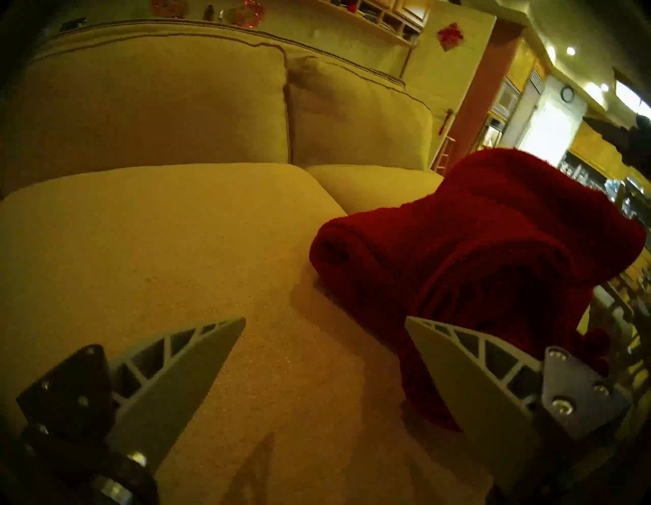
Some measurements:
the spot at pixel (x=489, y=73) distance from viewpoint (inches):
103.5
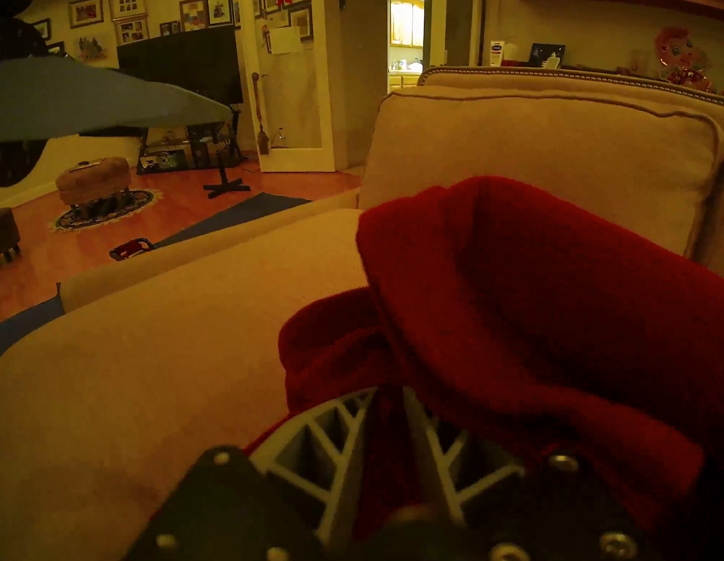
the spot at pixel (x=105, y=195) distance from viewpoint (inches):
112.0
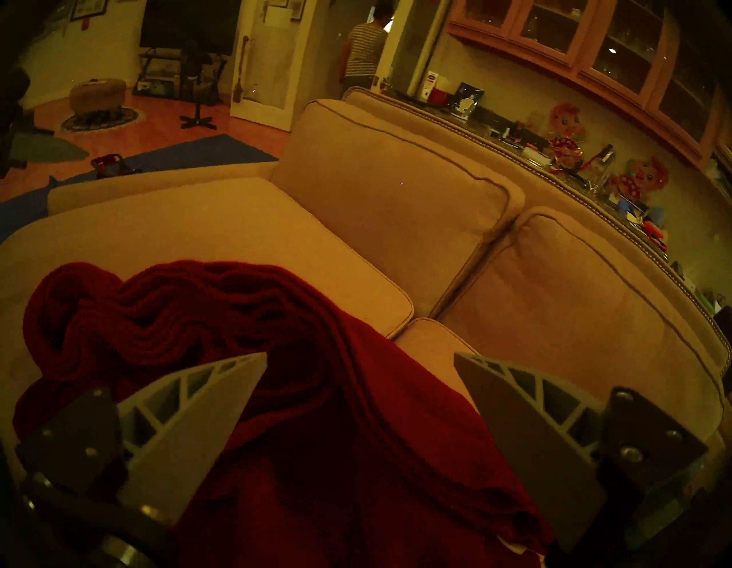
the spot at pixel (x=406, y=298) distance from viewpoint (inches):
21.3
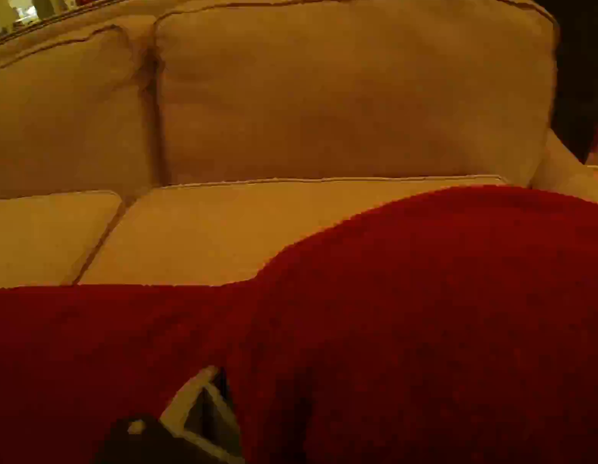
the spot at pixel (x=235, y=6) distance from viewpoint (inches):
22.4
